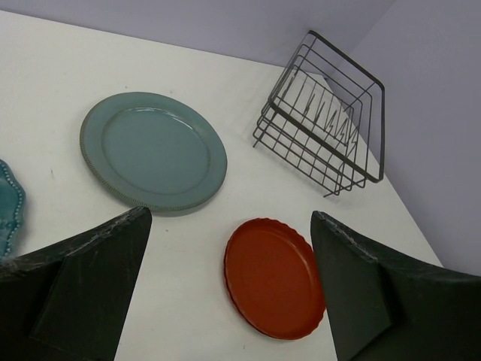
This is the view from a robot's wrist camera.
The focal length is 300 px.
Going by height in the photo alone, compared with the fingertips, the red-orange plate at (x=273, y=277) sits lower.
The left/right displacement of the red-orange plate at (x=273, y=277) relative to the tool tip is 0.054 m right.
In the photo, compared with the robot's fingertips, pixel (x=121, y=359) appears lower.
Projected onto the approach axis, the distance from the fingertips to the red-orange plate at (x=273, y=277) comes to 0.087 m.
